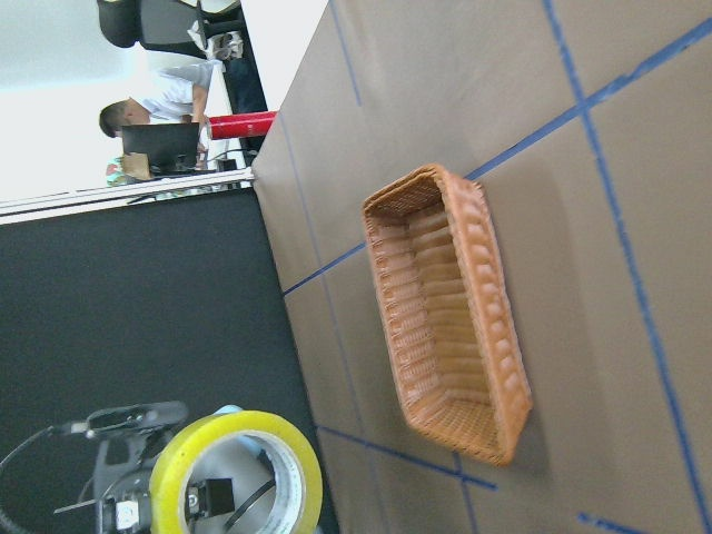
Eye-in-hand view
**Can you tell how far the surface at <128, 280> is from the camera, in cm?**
143.6

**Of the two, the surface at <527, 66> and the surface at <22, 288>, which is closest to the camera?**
surface at <527, 66>

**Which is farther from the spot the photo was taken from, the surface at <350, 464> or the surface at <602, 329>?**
surface at <350, 464>

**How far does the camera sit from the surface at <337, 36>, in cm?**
86.6

